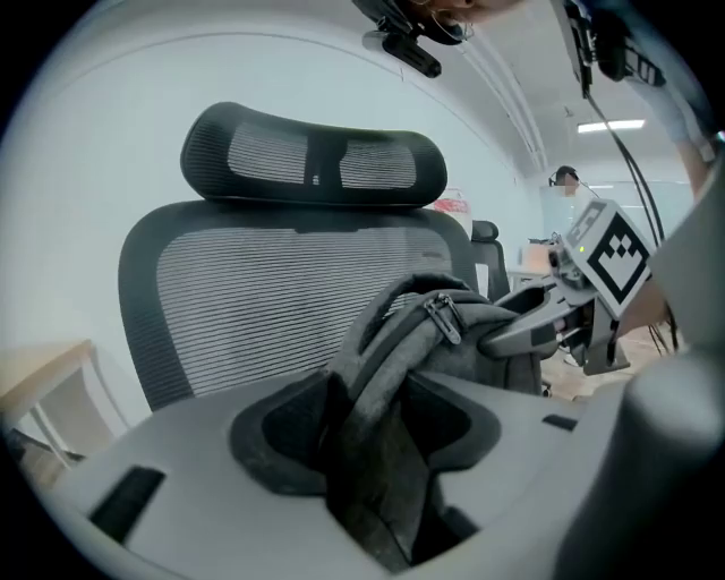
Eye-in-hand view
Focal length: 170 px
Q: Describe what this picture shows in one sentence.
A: A wide-angle view from a gripper shows a dark grey backpack in front of a black mesh office chair in a white-walled room, with another gripper bearing a black-and-white marker on the right.
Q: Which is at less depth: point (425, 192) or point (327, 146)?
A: point (327, 146)
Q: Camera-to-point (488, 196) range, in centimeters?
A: 127.2 cm
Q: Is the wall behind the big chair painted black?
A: No, it's white.
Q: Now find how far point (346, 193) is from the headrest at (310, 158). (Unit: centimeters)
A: 7.0 cm
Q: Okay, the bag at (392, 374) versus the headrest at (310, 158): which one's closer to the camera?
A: the bag
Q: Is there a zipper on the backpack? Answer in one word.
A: Yes
